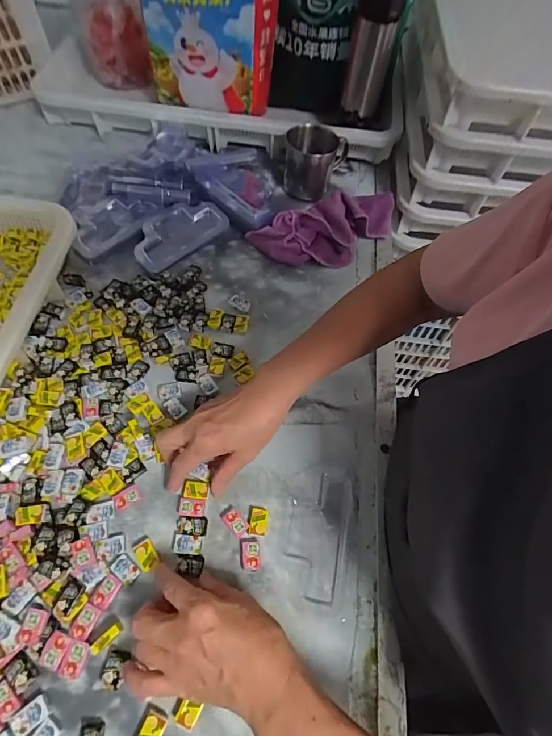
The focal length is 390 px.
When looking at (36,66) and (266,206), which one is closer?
(266,206)

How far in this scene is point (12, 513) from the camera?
1.253ft

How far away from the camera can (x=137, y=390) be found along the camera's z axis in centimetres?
46.3

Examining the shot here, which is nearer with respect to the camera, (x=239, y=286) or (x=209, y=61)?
(x=239, y=286)

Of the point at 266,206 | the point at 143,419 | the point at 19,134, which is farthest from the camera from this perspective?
the point at 19,134

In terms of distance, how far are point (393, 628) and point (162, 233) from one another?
0.56 metres

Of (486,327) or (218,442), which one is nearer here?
(486,327)

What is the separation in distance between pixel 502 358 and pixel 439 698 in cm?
29.5

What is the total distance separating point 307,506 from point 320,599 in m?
0.09

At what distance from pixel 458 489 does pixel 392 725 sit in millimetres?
223

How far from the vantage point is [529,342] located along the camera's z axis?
0.814 ft

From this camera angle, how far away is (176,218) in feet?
1.93

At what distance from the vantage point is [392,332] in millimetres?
415

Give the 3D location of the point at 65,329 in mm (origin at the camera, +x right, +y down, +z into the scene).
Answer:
(-268, -49, 499)

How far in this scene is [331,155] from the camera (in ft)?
2.00

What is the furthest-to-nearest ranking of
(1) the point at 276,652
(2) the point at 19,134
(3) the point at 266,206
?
(2) the point at 19,134 → (3) the point at 266,206 → (1) the point at 276,652

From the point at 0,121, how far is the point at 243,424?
2.767 ft

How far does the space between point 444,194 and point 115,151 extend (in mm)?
612

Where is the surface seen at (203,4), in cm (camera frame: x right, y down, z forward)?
(-10.8, -54.1, 58.2)

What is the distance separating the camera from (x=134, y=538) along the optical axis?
38.9cm

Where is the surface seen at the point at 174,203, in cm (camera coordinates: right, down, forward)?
(-15.5, -25.1, 59.8)

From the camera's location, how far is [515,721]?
223 millimetres

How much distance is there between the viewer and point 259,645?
0.943 ft
